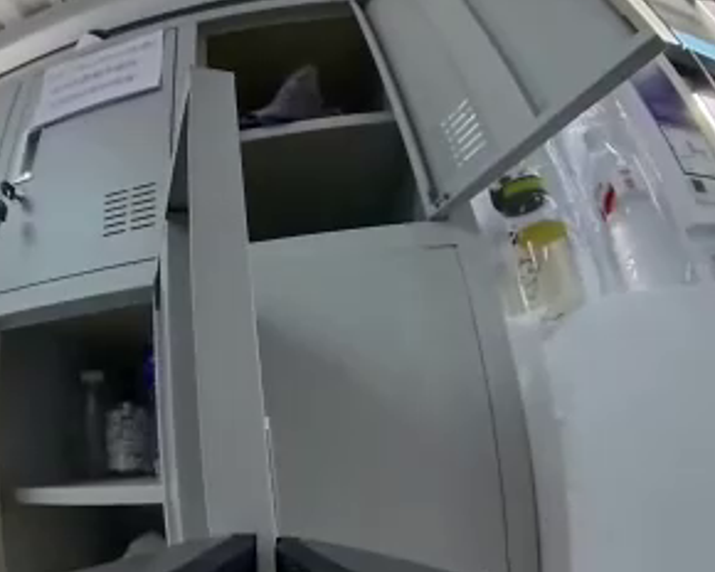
The straight-line distance between the surface at [306, 173] and the surface at [319, 33] is 251 millimetres.
As the crow flies, the surface at [129, 568] to the surface at [383, 395] is 276 millimetres.
The surface at [383, 395] appears at a camera distance of 326 millimetres.
Of the surface at [55, 235] and the surface at [129, 568], the lower depth value goes to the surface at [129, 568].
The surface at [435, 353] and the surface at [449, 23] are 355 millimetres apart.
The surface at [319, 33] is at a depth of 587 millimetres.
The distance from the camera to the surface at [435, 353] is 345 millimetres.
